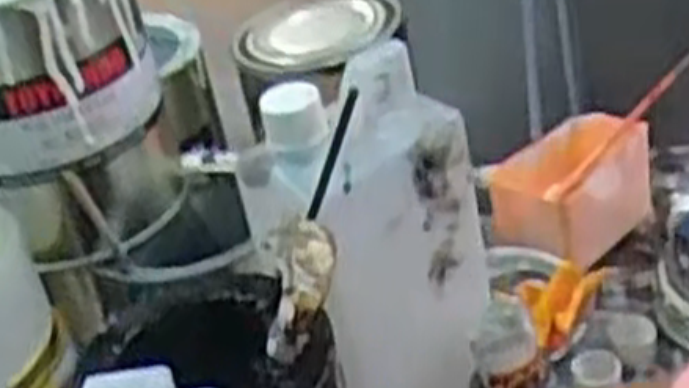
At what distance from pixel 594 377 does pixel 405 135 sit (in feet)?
0.722

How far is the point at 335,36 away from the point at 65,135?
0.267 m

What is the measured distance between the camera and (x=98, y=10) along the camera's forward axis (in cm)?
56.7

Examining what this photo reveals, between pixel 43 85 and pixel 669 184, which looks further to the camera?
pixel 669 184

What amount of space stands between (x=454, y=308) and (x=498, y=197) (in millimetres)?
188

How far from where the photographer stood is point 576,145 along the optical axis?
2.690 ft

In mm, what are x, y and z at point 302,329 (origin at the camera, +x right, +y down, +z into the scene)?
(-17, 54, 510)

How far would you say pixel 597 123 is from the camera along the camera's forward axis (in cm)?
82.4

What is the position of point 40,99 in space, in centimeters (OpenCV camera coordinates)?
(-13.3, -4.1, 55.7)

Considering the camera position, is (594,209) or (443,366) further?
(594,209)

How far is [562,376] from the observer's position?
2.311 feet

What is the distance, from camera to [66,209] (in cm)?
59.6

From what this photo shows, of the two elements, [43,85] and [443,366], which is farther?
[443,366]

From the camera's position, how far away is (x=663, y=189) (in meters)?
0.854

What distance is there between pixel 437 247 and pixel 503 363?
0.210 ft

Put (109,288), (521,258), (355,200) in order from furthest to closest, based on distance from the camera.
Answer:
(521,258), (109,288), (355,200)

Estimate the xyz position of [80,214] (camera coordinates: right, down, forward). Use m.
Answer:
(-0.123, 0.009, 0.599)

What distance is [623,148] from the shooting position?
817 millimetres

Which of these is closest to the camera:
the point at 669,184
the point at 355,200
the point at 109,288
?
the point at 355,200

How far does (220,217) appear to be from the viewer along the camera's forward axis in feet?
2.272

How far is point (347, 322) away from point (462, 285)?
0.073 metres

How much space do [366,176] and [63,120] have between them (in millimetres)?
139

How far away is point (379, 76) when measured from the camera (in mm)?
580
